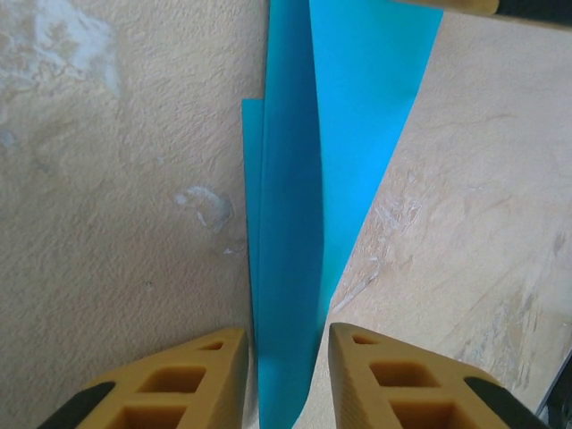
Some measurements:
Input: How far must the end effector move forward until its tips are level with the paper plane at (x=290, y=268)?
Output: Approx. 11 mm
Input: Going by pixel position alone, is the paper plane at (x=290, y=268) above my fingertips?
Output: Yes
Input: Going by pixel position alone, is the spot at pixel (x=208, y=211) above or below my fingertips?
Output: Above
